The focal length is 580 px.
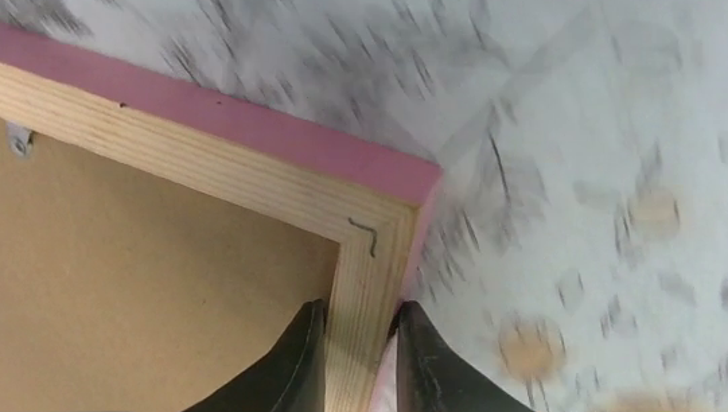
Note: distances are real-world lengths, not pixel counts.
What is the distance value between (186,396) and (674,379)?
0.499 feet

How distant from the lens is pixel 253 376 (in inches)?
3.67

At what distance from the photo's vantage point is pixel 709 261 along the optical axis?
0.389 ft

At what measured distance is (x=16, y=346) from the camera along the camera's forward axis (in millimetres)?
222

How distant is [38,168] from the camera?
17.2 cm

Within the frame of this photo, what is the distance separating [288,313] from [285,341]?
0.169 feet

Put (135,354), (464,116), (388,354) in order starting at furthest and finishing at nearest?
(135,354)
(388,354)
(464,116)

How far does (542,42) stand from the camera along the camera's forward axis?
0.367ft

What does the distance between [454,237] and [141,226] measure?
3.58 inches

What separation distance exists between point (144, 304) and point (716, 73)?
0.537 ft

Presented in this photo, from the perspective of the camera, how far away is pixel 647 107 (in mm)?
110

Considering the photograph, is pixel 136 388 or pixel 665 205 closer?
pixel 665 205

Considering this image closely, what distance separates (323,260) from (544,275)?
0.179ft

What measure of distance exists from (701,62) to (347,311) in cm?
8.9

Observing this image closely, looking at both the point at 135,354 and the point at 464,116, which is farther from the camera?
the point at 135,354

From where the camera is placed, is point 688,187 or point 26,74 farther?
point 26,74

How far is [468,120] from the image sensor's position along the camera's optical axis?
12.4cm

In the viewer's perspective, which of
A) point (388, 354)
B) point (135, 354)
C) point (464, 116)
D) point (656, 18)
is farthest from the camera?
point (135, 354)

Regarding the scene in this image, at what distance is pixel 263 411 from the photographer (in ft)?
0.256

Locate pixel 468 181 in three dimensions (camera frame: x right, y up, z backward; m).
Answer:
(0.023, 0.005, -0.130)

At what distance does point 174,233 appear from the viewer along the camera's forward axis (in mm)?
165

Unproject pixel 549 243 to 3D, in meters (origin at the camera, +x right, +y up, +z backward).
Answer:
(0.041, -0.008, -0.130)

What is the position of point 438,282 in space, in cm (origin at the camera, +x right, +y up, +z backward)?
(1.8, -1.9, -14.5)
